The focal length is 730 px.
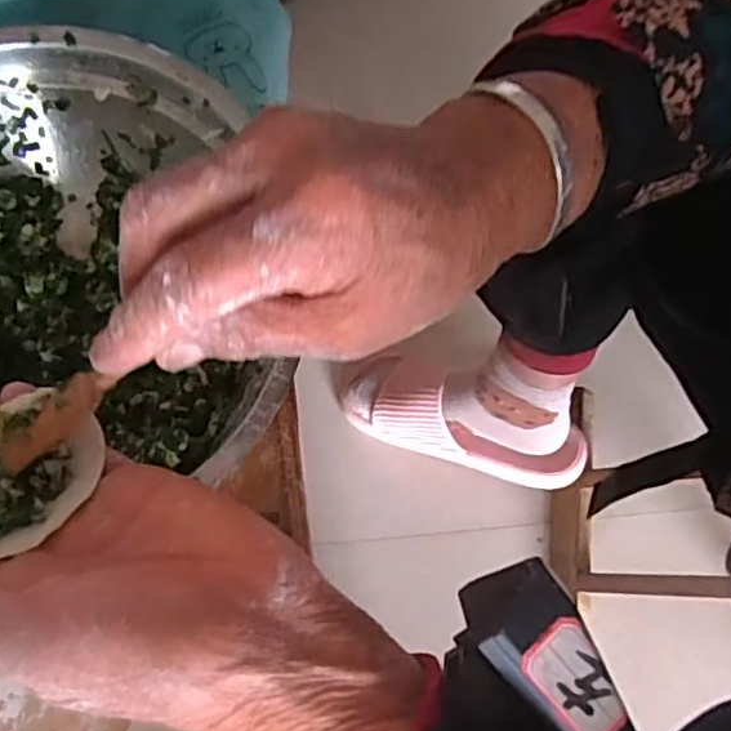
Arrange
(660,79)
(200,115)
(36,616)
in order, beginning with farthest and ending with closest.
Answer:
(200,115) → (660,79) → (36,616)

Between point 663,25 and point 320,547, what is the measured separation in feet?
1.94

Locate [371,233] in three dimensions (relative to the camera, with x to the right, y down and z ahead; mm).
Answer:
(0, -34, 203)

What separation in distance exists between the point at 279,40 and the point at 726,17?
9.04 inches

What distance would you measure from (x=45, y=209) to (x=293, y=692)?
293mm

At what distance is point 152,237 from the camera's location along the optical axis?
20.6cm

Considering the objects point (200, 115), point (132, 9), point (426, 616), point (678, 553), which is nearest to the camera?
point (200, 115)

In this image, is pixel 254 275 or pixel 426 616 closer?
pixel 254 275

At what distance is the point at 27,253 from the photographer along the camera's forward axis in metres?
0.36

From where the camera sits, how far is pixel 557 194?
264 mm

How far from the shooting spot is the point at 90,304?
14.21 inches

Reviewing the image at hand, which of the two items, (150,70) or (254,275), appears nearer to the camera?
(254,275)

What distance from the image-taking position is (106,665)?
16.8 cm

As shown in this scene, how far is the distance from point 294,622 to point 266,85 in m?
0.31

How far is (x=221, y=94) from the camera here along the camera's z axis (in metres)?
0.34

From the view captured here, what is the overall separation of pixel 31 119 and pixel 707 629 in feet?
2.52

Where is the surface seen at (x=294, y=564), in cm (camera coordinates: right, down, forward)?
(-2.1, 5.9, 20.7)

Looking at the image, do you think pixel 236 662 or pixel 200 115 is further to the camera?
pixel 200 115

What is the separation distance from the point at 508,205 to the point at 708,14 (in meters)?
0.10

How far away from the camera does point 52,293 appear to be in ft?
1.15

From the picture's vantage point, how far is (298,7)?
982mm

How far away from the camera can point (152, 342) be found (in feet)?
0.69

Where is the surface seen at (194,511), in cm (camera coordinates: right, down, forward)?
(-5.4, 4.6, 21.9)
